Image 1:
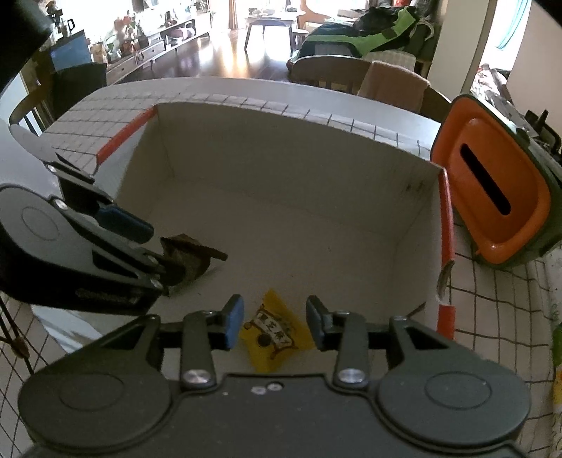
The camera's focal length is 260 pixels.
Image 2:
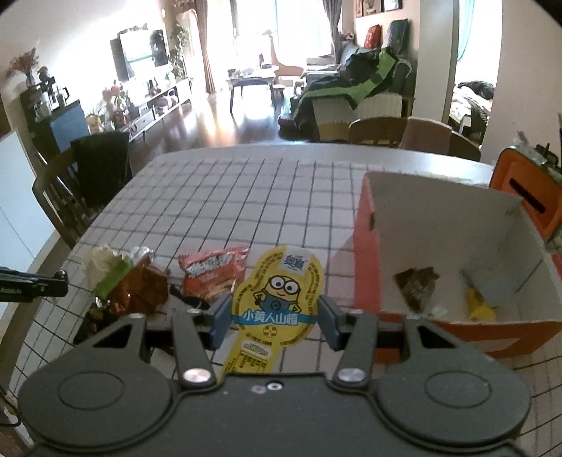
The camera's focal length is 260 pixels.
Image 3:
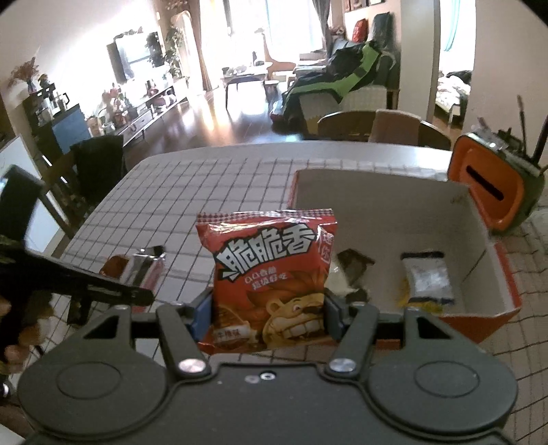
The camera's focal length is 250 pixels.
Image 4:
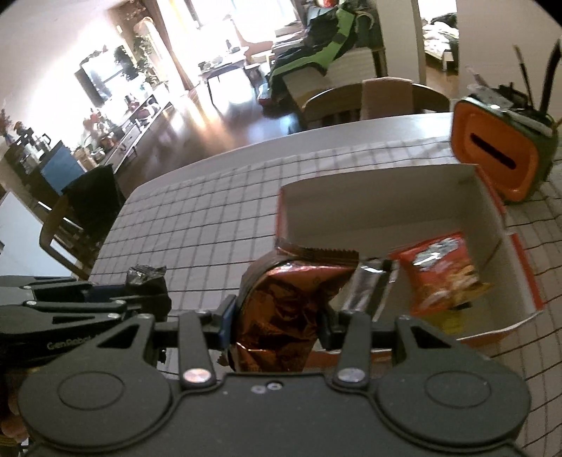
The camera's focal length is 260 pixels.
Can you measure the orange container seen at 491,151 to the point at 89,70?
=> around 3965 millimetres
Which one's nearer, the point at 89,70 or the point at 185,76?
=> the point at 89,70
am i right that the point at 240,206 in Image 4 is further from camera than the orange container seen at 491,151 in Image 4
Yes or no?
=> yes
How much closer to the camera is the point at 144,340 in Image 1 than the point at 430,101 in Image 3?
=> 1604 millimetres
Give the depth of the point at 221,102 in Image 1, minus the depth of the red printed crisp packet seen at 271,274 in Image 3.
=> 291 millimetres
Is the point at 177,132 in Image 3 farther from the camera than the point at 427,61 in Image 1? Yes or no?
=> yes
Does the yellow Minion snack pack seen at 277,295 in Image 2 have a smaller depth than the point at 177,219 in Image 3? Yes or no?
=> yes
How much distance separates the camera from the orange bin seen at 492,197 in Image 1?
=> around 205 millimetres
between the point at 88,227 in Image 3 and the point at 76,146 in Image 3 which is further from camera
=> the point at 76,146 in Image 3
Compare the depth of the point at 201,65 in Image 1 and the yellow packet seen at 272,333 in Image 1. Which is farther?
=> the point at 201,65 in Image 1
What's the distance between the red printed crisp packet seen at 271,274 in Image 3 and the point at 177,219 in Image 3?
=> around 401 millimetres
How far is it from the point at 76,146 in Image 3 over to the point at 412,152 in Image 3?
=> around 1381 millimetres
